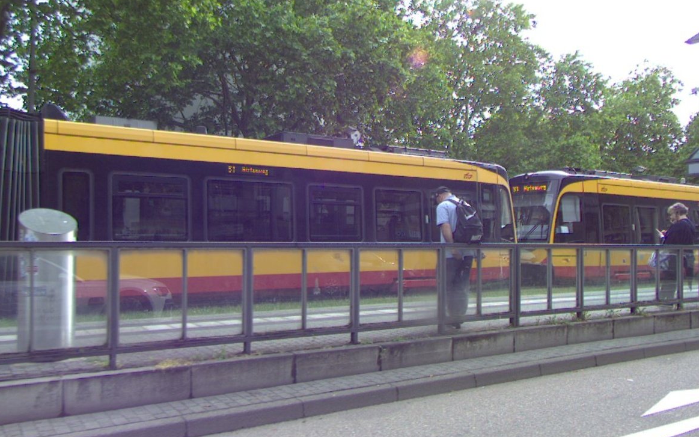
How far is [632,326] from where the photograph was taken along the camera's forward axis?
8.62m

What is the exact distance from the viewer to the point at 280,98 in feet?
68.3

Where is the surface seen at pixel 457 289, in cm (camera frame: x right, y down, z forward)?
(122, 79, 704)

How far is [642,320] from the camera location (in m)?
8.85

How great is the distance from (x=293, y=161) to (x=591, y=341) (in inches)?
274

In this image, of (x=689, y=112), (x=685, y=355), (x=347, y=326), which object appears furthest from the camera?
(x=689, y=112)

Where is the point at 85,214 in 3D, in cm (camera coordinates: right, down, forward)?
(-537, -7, 1146)

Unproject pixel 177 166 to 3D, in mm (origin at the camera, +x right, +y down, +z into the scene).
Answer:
(-3216, -938, 10735)

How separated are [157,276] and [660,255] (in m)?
8.30

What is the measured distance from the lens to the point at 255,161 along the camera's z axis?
11.8 metres

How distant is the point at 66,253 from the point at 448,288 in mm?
4317

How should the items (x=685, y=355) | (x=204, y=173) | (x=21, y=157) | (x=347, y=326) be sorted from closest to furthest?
(x=347, y=326), (x=685, y=355), (x=21, y=157), (x=204, y=173)

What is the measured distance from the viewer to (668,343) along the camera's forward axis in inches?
323

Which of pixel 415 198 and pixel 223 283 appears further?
pixel 415 198

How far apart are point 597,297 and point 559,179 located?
10288 mm

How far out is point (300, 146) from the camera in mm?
12465

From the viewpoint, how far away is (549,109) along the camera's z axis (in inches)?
1908

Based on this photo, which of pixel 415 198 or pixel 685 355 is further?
pixel 415 198

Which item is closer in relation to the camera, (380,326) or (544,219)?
(380,326)

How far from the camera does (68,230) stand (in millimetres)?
4244

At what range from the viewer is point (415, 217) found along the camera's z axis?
1444 centimetres

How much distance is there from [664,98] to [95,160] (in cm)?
7859

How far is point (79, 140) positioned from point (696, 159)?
12550mm
